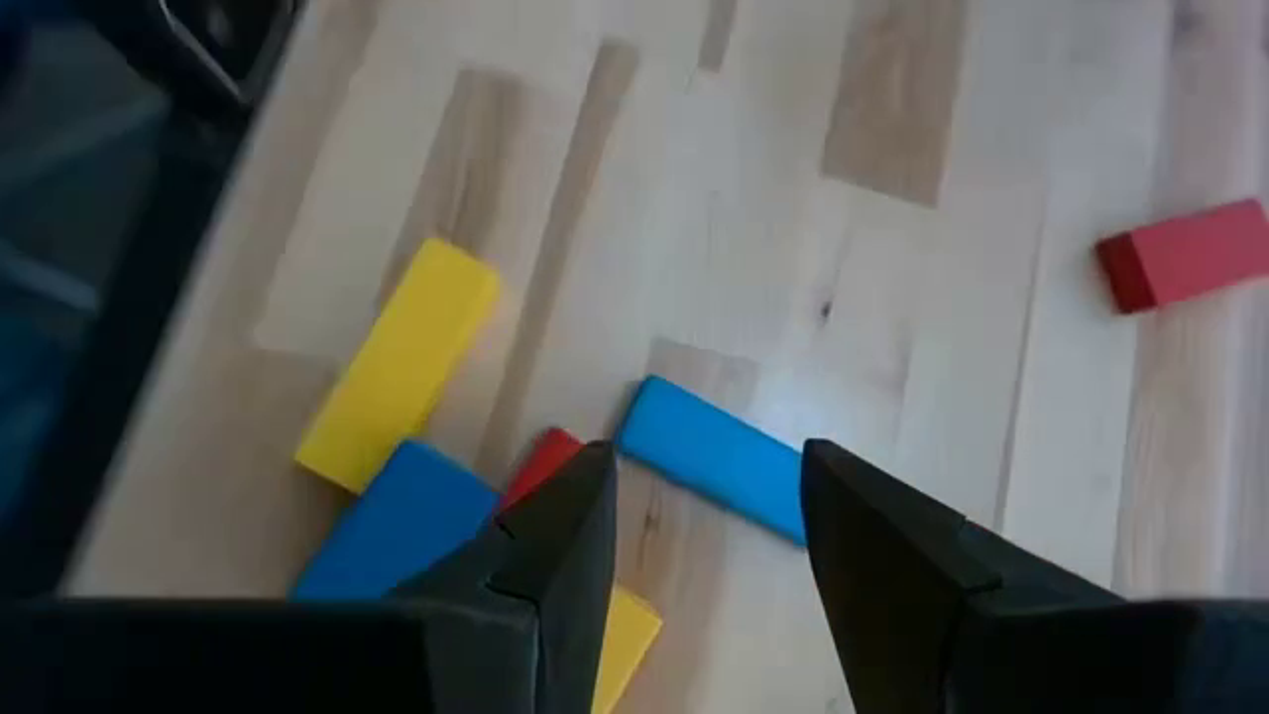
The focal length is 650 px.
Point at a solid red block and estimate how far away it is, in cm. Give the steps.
Position in the image: (1192, 254)
Endpoints: (1177, 218), (1198, 294)
Span in the image = √((1198 - 1177)² + (294 - 218)²) = 79 px
Actual span ≈ 2.9 cm
Distance = focal length × actual span / span in the image = 650 × 2.9 / 79 = 23.9 cm
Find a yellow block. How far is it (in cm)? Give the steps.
Position in the image: (385, 395)
Endpoints: (333, 478), (470, 256)
Span in the image = √((470 - 333)² + (478 - 256)²) = 261 px
Actual span ≈ 7.4 cm
Distance = focal length × actual span / span in the image = 650 × 7.4 / 261 = 18.4 cm
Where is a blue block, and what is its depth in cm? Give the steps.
Position in the image: (681, 435)
Endpoints: (706, 496), (745, 423)
Span in the image = √((745 - 706)² + (496 - 423)²) = 83 px
Actual span ≈ 2.5 cm
Distance = focal length × actual span / span in the image = 650 × 2.5 / 83 = 19.6 cm
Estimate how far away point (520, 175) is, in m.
0.214
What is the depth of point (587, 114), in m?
0.221
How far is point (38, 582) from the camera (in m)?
0.175
